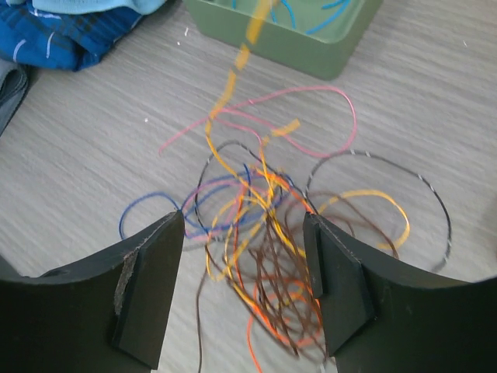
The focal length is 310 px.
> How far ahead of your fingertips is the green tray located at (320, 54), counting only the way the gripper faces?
18.4 centimetres
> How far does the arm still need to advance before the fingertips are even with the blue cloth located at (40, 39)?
27.5 centimetres
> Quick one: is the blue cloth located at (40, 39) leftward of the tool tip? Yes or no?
yes
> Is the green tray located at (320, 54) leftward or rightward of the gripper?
right
